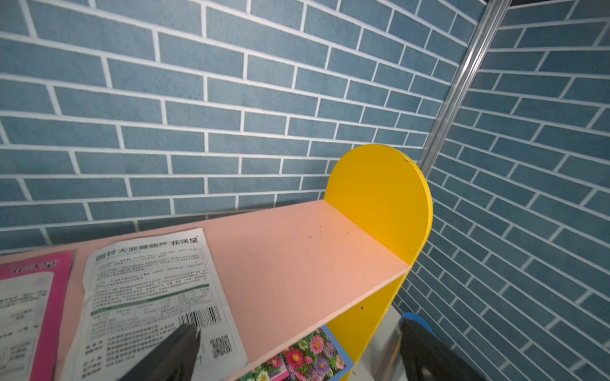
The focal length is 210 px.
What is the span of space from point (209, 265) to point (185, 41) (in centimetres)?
29.6

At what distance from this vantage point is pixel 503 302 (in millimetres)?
536

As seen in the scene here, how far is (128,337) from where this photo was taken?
0.166m

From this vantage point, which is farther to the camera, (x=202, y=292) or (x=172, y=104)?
(x=172, y=104)

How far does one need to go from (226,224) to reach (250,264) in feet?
0.261

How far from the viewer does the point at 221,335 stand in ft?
0.609

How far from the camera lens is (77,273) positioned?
8.21 inches

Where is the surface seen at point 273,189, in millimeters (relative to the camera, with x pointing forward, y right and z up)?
(494, -58, 32)

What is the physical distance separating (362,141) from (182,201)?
430mm

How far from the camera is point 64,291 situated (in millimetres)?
191

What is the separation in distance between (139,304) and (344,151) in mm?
473

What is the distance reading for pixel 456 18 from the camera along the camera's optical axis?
0.484 m

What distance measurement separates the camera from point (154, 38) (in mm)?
290

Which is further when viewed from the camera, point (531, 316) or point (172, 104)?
point (531, 316)

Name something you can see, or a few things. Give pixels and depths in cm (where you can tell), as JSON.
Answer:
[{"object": "pink bag", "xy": [33, 313]}, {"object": "seed bag", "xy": [155, 296], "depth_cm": 19.9}]

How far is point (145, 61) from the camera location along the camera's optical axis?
0.974ft

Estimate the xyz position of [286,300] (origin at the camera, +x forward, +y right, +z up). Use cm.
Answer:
(22.8, -1.3, -9.6)
